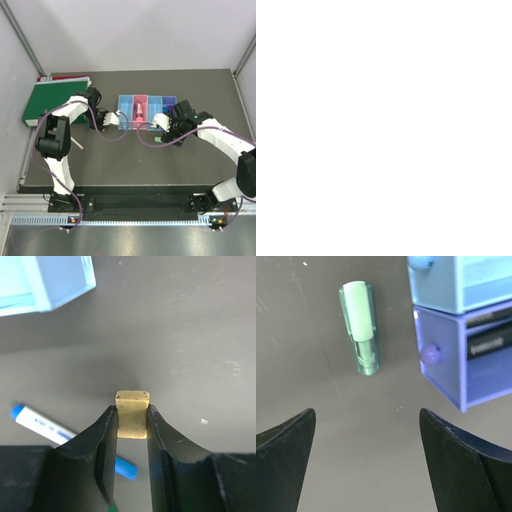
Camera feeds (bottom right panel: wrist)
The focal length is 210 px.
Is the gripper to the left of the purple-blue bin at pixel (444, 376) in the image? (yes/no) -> Yes.
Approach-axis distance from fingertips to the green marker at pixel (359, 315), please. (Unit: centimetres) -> Approx. 8.0 cm.
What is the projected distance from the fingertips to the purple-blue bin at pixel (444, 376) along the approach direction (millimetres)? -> Approx. 39 mm.
